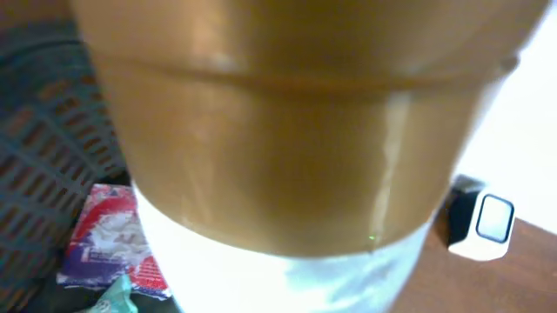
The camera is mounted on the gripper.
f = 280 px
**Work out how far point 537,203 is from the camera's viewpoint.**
23.1in

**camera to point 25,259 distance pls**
11.8in

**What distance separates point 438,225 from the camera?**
22.9in

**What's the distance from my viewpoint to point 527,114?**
16.1in

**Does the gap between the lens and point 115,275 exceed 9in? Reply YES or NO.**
YES

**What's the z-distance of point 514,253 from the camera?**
24.0in

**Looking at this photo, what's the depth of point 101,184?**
14.2in

